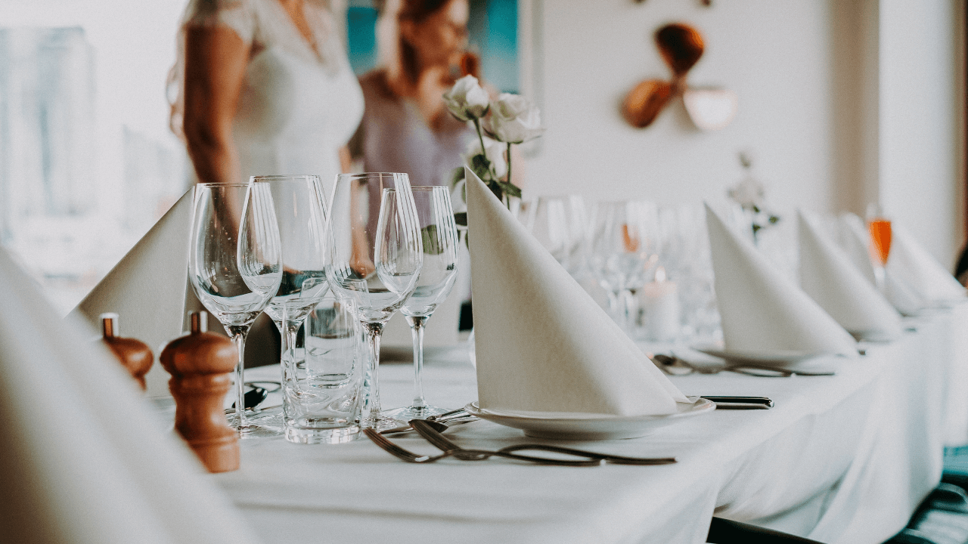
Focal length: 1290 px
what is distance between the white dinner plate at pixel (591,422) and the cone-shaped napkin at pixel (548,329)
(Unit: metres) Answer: Around 0.087 m, point to point.
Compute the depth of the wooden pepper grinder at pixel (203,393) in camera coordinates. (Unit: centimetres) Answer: Close to 96.9 cm.
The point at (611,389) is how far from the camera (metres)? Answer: Its depth is about 1.036 m.
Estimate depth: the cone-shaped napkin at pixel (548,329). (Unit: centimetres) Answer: The depth is 105.8 cm.
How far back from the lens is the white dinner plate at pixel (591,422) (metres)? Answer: Depth: 1.020 m.
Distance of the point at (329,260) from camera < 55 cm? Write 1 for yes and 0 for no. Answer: 0
